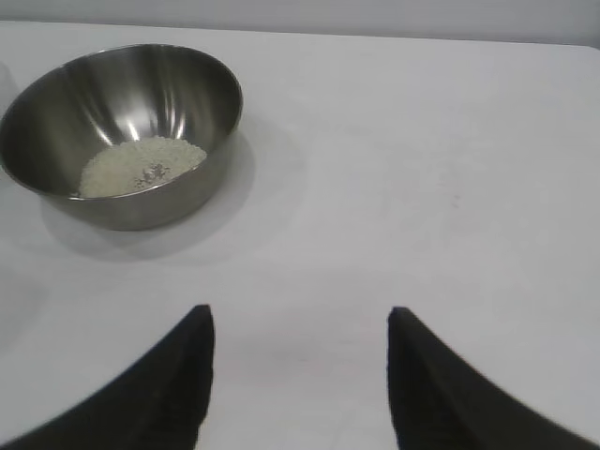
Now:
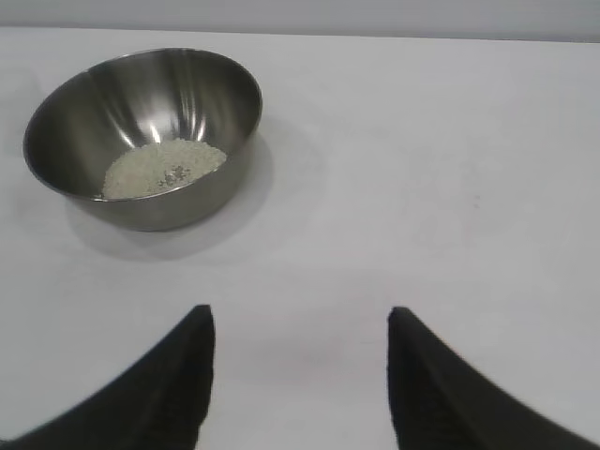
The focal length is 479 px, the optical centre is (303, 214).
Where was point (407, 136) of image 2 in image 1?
[388, 134]
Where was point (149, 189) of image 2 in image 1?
[127, 188]
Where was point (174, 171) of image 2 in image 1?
[153, 169]
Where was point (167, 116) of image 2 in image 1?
[146, 114]
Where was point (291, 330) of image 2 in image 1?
[273, 329]
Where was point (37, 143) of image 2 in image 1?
[10, 141]
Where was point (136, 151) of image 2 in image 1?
[114, 149]
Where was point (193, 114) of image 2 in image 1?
[172, 112]
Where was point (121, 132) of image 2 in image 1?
[98, 130]
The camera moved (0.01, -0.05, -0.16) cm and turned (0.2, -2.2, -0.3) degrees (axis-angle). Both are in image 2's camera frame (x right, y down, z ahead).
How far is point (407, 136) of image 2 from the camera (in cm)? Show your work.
Match in image 1: (388, 134)
Lens distortion: small
Without the rotation = (388, 134) rotated by (-0.2, 2.2, 0.3) degrees = (407, 136)
Shift in x = 407 - 407 = 0 px, too small to triangulate
Depth by eye ≈ 50.9 cm
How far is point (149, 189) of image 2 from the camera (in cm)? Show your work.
Match in image 1: (127, 188)
Lens distortion: small
Without the rotation = (127, 188) rotated by (-0.2, 2.2, 0.3) degrees = (148, 189)
Shift in x = 148 - 149 = -1 px, too small to triangulate
Depth by eye ≈ 46.8 cm
